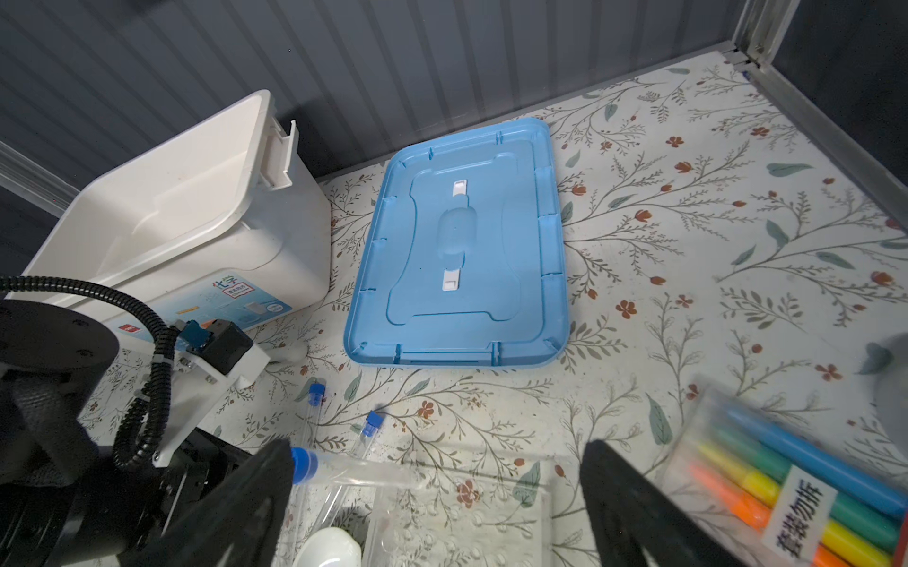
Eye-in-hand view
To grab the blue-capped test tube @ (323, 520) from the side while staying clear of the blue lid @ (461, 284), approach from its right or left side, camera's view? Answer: Left
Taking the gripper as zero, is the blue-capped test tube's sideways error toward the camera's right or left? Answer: Left
